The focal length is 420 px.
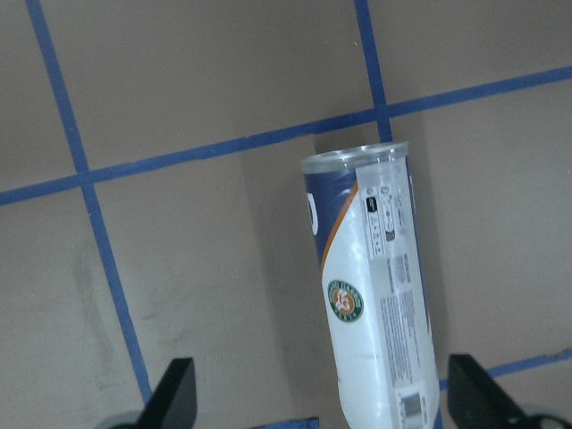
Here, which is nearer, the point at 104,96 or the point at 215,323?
the point at 104,96

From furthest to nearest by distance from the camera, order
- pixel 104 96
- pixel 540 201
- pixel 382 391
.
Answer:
pixel 540 201, pixel 104 96, pixel 382 391

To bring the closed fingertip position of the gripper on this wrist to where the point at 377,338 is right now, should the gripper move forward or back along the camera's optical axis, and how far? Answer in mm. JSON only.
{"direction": "forward", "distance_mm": 117}

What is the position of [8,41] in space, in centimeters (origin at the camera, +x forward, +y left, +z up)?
(30.3, 20.5, 12.8)

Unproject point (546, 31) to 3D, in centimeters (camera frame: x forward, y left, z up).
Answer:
(32.2, -20.3, 14.4)

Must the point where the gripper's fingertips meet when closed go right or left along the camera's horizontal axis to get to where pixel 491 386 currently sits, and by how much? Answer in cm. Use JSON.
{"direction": "right", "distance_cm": 4.7}

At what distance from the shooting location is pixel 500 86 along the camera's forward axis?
1.071ft

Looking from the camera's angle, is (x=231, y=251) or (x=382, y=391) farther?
(x=231, y=251)

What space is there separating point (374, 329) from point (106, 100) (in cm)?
25.6

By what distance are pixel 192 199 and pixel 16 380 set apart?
0.697 ft

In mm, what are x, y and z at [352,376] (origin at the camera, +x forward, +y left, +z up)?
(290, -46, -112)

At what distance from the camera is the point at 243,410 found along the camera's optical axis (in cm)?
35.8

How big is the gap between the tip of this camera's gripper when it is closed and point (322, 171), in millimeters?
139

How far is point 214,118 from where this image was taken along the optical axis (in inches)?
12.58

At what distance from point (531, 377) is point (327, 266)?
235 millimetres

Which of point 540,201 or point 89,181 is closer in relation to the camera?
point 89,181

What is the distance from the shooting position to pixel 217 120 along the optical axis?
0.320 m

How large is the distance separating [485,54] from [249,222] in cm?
22.7

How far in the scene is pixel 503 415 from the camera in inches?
4.30

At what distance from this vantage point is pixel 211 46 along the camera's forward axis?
1.022 feet

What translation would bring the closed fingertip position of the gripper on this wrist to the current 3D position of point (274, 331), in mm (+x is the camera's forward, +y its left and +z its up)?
(188, 23, -39)

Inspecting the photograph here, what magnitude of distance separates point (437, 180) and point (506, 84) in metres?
0.092

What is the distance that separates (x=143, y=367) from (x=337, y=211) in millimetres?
215

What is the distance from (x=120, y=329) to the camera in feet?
1.119

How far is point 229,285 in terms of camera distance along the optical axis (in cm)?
34.1

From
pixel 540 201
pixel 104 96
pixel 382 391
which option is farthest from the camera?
pixel 540 201

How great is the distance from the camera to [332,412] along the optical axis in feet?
1.192
